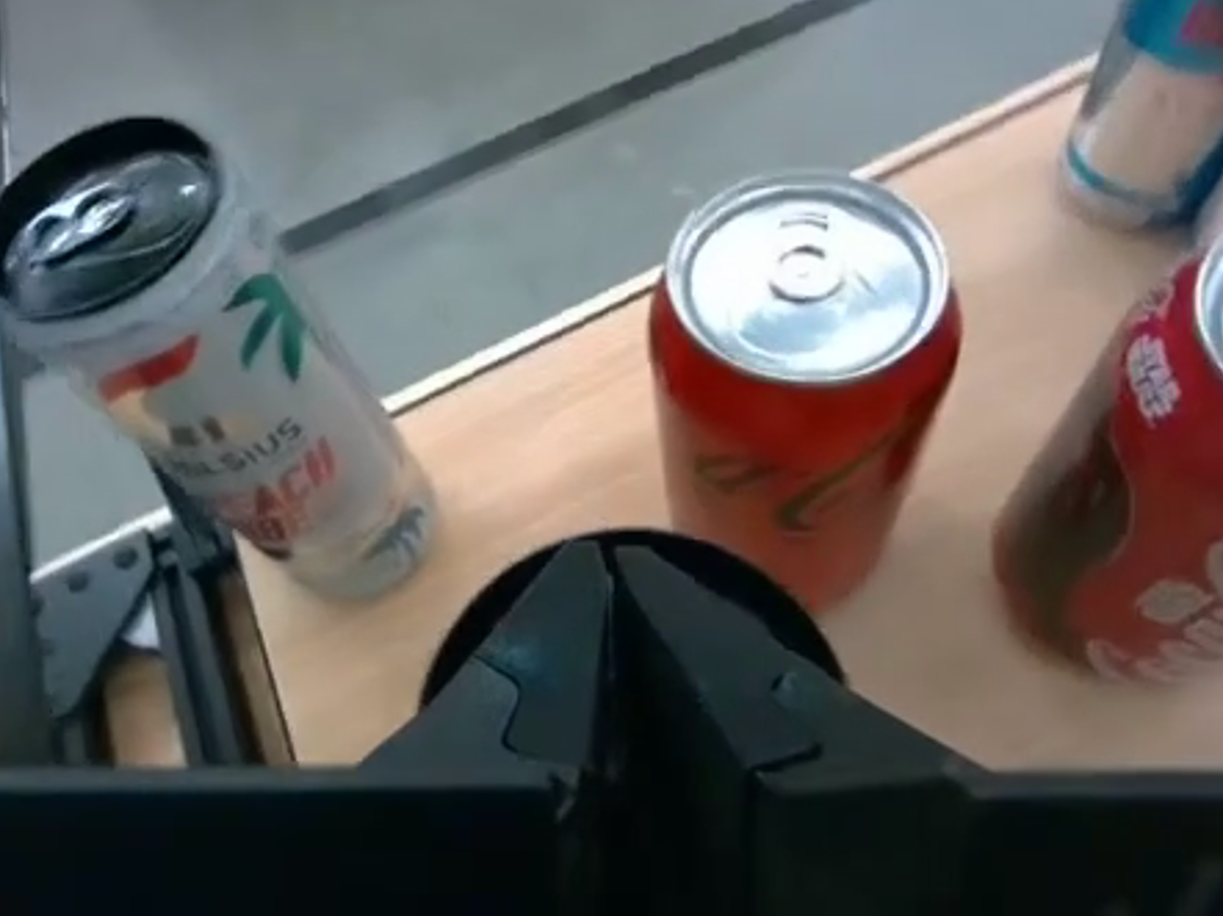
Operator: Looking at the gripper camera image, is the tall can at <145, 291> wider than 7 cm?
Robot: no
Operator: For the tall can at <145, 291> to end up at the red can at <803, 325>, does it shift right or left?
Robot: right
